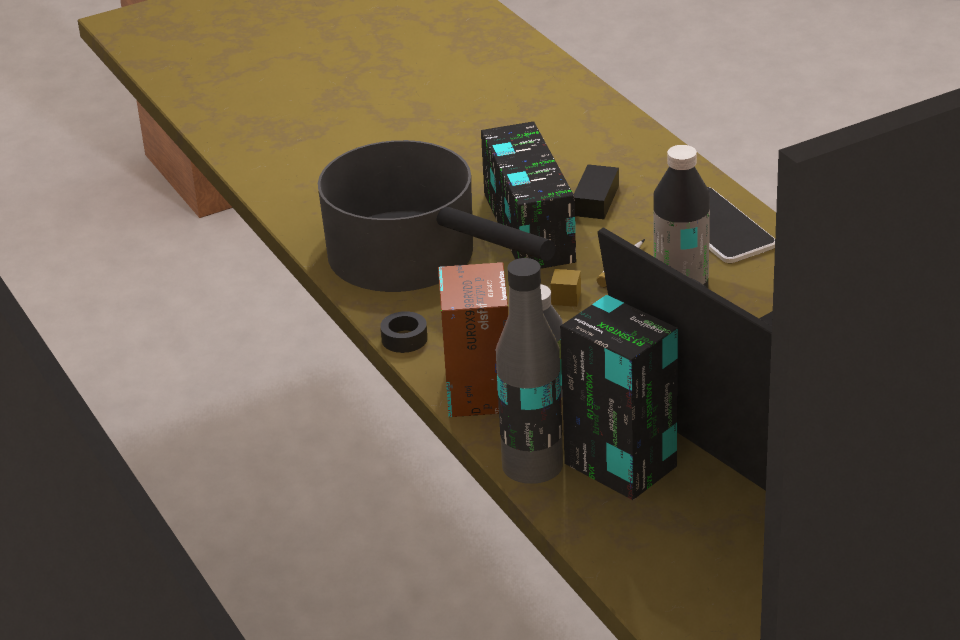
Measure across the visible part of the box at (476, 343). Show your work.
Real size ≈ 15.0 cm
Opposite edges: (471, 265), (482, 414)
Size in pixels = √((482 - 471)² + (414 - 265)²) = 149 px
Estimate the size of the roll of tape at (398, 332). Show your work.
Real size ≈ 4.8 cm
Opposite edges: (381, 334), (426, 330)
Size in pixels = √((426 - 381)² + (334 - 330)²) = 45 px
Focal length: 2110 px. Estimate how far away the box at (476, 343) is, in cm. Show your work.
Distance from the camera = focal length × real size / size in pixels = 2110 × 15.0 / 149 = 212.4 cm
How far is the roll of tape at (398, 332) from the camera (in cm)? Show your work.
Distance from the camera = focal length × real size / size in pixels = 2110 × 4.8 / 45 = 225.1 cm
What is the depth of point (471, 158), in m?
2.55
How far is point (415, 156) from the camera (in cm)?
240.6
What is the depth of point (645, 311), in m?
2.01
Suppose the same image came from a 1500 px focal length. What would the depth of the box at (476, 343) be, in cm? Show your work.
Distance from the camera = focal length × real size / size in pixels = 1500 × 15.0 / 149 = 151.0 cm
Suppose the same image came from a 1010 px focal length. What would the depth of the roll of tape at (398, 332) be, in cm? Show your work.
Distance from the camera = focal length × real size / size in pixels = 1010 × 4.8 / 45 = 107.7 cm
